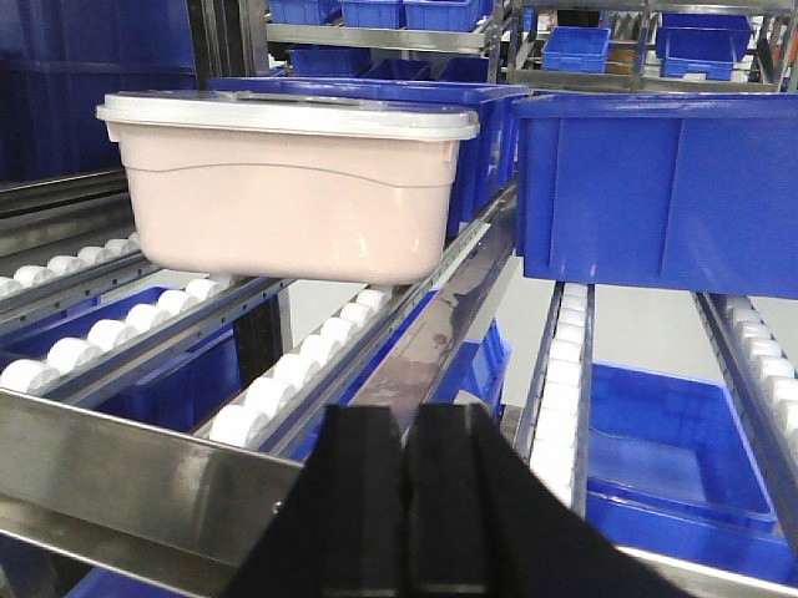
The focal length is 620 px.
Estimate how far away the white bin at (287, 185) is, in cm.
52.0
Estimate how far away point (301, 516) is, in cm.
8.4
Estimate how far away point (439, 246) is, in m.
0.548
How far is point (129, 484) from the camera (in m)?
0.305
